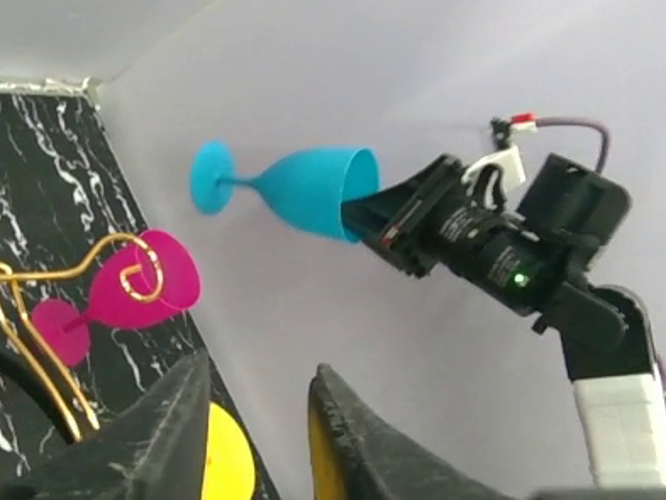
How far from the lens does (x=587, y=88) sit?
70.3cm

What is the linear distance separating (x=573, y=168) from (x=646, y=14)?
25.8 centimetres

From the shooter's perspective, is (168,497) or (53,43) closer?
(168,497)

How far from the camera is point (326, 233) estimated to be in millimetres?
616

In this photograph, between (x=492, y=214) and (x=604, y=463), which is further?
(x=492, y=214)

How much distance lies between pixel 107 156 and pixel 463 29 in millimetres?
472

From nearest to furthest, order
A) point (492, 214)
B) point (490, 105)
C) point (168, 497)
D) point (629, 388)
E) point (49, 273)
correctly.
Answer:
1. point (168, 497)
2. point (629, 388)
3. point (492, 214)
4. point (49, 273)
5. point (490, 105)

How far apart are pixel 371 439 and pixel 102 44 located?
33.38 inches

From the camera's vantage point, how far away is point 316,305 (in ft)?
2.79

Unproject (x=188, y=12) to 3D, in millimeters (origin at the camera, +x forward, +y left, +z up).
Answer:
(868, 189, 309)

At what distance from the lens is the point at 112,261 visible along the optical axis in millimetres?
608

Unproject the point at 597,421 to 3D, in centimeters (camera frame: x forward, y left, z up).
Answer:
(49.2, -19.0, -12.4)

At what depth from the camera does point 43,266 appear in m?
0.69

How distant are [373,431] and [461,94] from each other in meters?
0.70

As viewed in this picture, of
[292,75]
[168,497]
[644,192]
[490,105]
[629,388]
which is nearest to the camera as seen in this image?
[168,497]

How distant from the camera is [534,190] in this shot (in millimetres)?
527

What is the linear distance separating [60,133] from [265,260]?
30.5 cm

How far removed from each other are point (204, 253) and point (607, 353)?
56.2 centimetres

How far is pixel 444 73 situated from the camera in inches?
29.93

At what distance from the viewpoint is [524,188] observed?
69.2 cm

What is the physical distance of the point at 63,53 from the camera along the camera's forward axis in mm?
800

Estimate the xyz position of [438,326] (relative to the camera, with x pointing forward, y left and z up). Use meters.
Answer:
(0.798, -0.122, -0.091)
